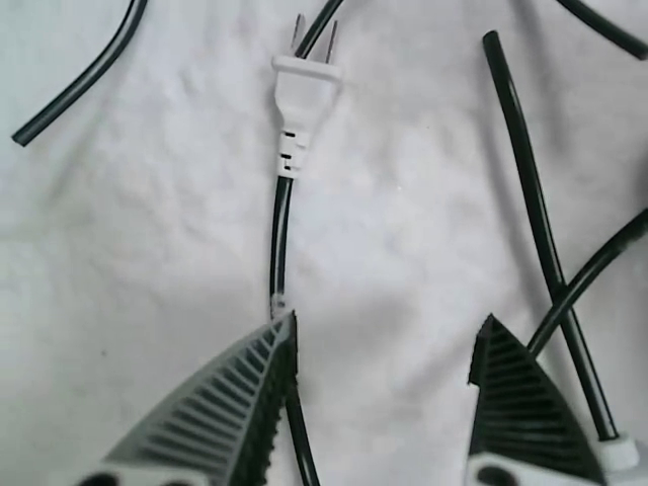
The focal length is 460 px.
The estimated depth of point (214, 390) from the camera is 9 cm.
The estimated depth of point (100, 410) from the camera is 17 cm.
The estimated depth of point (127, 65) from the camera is 17 cm.
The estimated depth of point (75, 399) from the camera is 17 cm.
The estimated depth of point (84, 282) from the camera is 17 cm.
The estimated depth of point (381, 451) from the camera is 15 cm.
